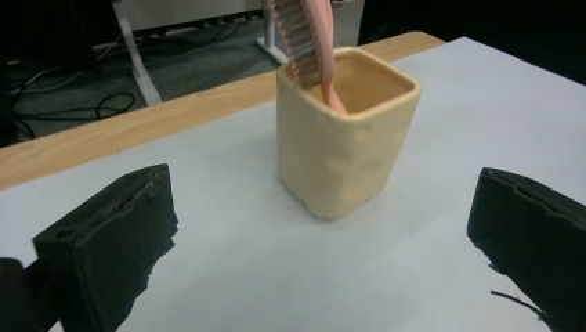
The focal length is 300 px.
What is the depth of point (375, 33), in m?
1.43
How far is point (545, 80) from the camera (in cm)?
44.7
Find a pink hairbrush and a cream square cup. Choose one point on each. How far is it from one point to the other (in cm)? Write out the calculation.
Pink hairbrush: pixel (304, 47), depth ≈ 17.2 cm
Cream square cup: pixel (342, 147), depth ≈ 19.0 cm
Offset in the image plane ≈ 6.1 cm
Depth offset = 19.0 − 17.2 = 1.8 cm
Distance = √(offset in the image plane² + depth offset²) = √(6.1² + 1.8²) = 6.4 cm
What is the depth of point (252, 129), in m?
0.34
